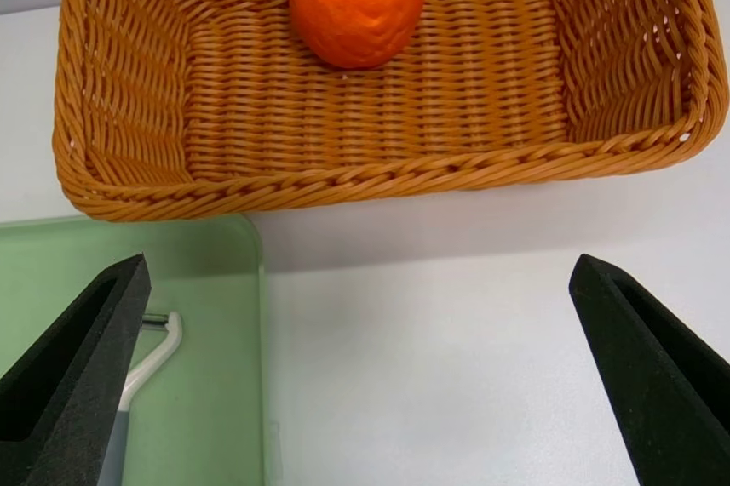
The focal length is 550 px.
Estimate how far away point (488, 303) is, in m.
0.306
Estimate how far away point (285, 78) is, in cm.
33.8
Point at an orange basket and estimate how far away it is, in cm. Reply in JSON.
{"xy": [554, 83], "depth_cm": 31.1}
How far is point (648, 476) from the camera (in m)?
0.088
